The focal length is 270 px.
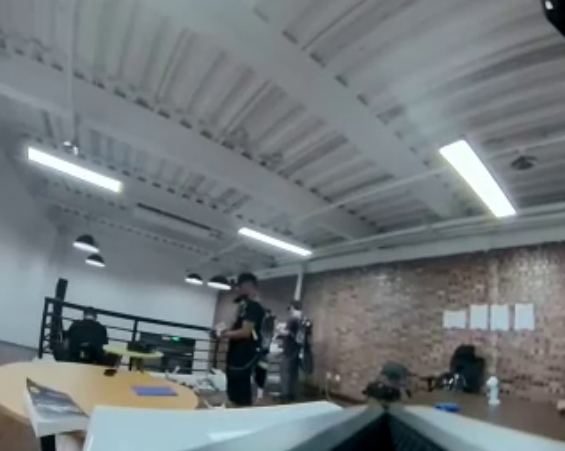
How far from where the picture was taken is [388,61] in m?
1.627

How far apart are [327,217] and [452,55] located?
2459 mm

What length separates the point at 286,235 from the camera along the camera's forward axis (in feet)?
16.698

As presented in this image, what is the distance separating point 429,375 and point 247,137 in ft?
10.993

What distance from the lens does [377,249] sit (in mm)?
3933

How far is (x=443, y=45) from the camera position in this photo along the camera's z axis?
1.369 metres

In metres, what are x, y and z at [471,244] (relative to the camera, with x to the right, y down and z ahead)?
(2.239, 0.155, 2.683)

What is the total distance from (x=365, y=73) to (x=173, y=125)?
1882 millimetres

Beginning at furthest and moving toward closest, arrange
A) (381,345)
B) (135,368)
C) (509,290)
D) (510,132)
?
(381,345) > (135,368) > (509,290) > (510,132)

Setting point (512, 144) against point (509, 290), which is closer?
point (512, 144)

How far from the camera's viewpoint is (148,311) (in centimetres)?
481.8

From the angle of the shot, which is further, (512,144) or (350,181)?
(350,181)

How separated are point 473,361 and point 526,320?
2.419 feet

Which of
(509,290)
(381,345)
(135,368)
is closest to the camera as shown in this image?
(509,290)

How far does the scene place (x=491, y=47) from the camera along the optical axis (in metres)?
1.221

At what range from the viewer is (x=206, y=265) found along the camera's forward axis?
552.5cm

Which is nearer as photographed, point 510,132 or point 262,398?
point 510,132

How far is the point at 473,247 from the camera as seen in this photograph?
264.6 centimetres

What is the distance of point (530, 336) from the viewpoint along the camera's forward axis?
68.76 inches

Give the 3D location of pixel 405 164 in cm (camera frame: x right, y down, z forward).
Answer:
(107.1, -59.1, 225.2)

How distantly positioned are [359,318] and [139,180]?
3.849 meters

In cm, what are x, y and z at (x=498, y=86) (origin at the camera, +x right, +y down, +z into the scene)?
(139.4, -107.7, 141.9)

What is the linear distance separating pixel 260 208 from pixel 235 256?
4.910 ft
